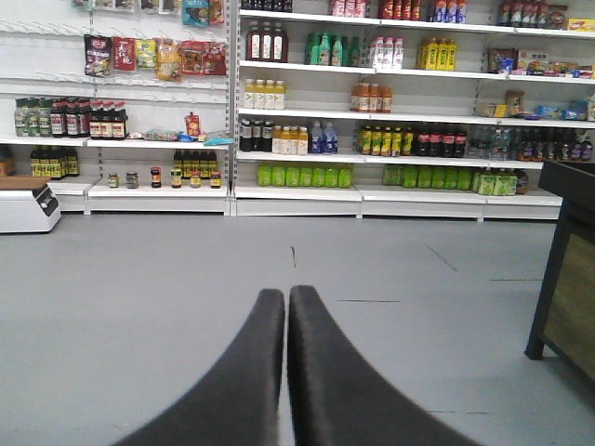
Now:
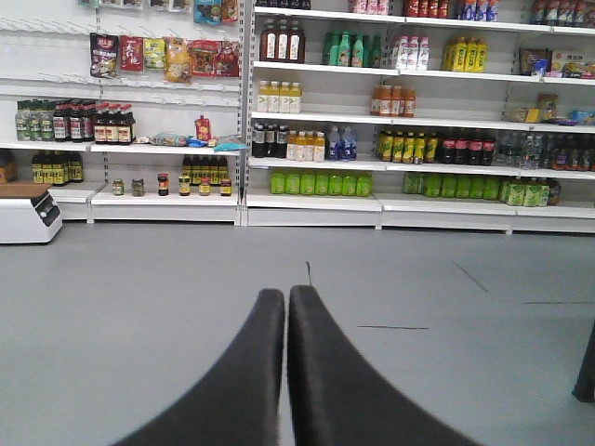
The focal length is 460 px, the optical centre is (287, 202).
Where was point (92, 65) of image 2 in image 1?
[86, 65]
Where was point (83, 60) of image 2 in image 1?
[77, 60]
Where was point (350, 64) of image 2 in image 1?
[330, 63]
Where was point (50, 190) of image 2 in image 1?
[49, 183]
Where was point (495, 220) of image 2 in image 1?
[467, 209]
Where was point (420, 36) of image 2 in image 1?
[395, 37]
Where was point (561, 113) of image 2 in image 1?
[527, 109]
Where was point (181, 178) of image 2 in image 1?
[173, 172]
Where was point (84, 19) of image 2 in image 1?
[78, 21]
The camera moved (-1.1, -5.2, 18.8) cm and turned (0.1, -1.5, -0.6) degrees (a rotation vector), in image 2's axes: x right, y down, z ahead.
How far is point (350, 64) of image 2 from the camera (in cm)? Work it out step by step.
Match in image 1: (330, 63)
Lens distortion: small
Corrected for the turn = (330, 63) rotated by (-0.1, 1.5, 0.6) degrees = (344, 64)
Parallax in x = 344 - 350 = -6 px, too small to triangulate
Depth ≈ 278.4 cm
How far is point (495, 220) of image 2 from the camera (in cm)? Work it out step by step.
Match in image 1: (467, 209)
Lens distortion: small
Corrected for the turn = (467, 209) rotated by (-0.1, 1.5, 0.6) degrees = (481, 212)
Parallax in x = 481 - 495 = -14 px
Pixels from centre = 481 - 287 = 194 px
Depth = (focal length * move right - pixels from centre * move ahead) / parallax = (460 * (-1.1) - 194 * 18.8) / (-14) = (-506 - 3647.2) / (-14) = -4153.2 / (-14) = 296.7 cm
